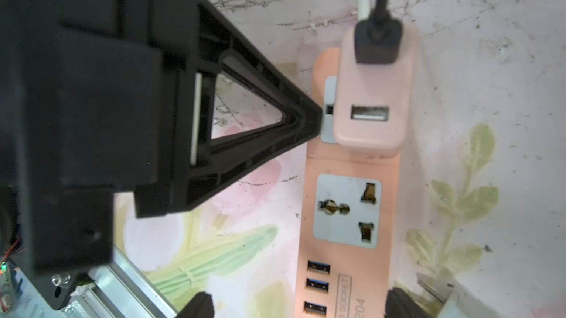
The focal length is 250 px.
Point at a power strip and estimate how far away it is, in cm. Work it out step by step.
Location: (344, 290)
Opposite edges: (299, 246), (390, 254)
Size in pixels = √((390 − 299)² + (254 − 246)²) = 91 px
True size ≈ 4.8 cm
Depth = focal length × true size ÷ size in pixels = 250 × 4.8 ÷ 91 = 13.2 cm
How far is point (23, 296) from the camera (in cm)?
24.2
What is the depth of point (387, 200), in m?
0.128
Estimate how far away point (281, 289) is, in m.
0.176
